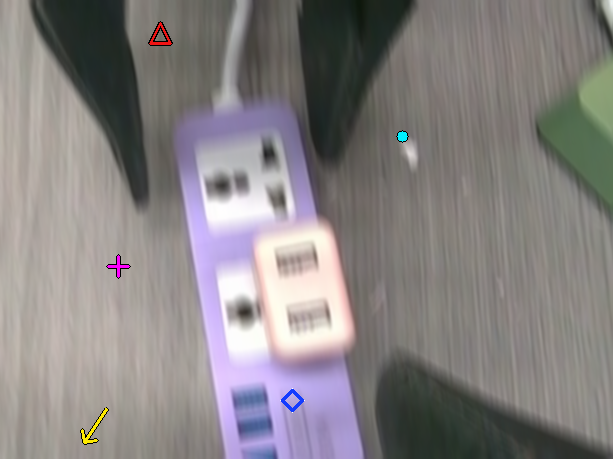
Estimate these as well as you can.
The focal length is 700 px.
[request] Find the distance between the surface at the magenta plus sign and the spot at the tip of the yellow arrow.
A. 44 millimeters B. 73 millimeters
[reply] B. 73 millimeters
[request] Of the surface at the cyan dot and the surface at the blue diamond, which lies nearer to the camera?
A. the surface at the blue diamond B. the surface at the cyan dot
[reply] A. the surface at the blue diamond
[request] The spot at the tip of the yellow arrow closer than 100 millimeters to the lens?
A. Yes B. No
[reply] B. No
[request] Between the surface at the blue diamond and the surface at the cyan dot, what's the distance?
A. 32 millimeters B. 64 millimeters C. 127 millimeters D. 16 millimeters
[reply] C. 127 millimeters
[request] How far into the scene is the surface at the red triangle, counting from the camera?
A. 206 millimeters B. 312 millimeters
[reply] B. 312 millimeters
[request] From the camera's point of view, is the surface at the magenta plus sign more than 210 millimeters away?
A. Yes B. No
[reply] A. Yes
